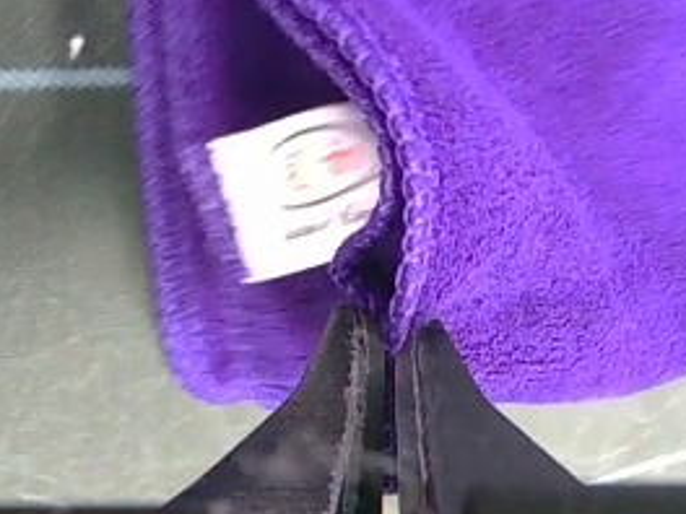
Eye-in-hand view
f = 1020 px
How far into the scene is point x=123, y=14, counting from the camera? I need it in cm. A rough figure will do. 16
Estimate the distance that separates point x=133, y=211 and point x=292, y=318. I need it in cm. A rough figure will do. 3
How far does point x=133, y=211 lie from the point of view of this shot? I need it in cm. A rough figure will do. 18
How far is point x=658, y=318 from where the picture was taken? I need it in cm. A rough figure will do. 22
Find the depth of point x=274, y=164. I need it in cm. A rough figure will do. 16
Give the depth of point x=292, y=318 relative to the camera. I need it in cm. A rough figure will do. 18
